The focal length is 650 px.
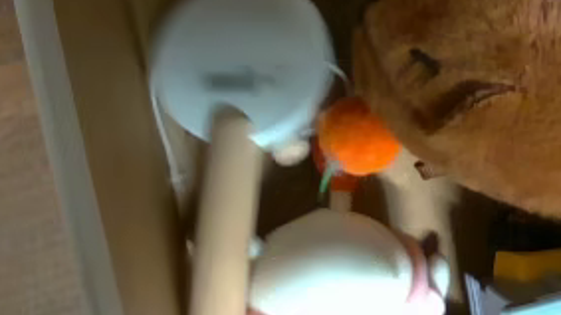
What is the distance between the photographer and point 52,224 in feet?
0.664

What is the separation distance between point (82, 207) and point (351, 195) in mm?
101

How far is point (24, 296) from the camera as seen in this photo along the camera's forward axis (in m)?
0.203

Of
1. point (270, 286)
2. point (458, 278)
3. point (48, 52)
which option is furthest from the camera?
point (458, 278)

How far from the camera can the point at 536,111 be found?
5.40 inches

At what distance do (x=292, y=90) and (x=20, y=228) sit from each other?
0.307 feet

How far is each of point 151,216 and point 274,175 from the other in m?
0.053

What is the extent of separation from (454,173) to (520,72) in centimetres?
3.2

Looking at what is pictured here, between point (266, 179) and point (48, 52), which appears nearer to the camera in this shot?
point (48, 52)

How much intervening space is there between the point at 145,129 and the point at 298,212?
0.055 m

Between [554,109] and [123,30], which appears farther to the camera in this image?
[123,30]

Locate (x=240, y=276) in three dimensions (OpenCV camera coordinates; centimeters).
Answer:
(-1.0, 3.2, 17.5)

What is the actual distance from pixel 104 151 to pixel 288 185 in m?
0.089

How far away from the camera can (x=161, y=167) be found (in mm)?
185

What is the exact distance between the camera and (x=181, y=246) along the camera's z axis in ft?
0.638

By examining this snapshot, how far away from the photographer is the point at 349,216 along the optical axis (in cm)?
17.6

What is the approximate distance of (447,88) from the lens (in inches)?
5.60

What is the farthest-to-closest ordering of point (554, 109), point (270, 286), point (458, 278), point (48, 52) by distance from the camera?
1. point (458, 278)
2. point (270, 286)
3. point (554, 109)
4. point (48, 52)

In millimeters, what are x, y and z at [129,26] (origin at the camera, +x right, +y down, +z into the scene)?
(-39, -34, 178)

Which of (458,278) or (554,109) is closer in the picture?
(554,109)

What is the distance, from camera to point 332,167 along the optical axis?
18.0 centimetres

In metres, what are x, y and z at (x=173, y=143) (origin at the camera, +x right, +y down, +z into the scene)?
(-0.032, -0.004, 0.201)

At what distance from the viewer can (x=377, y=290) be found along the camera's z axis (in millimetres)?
163
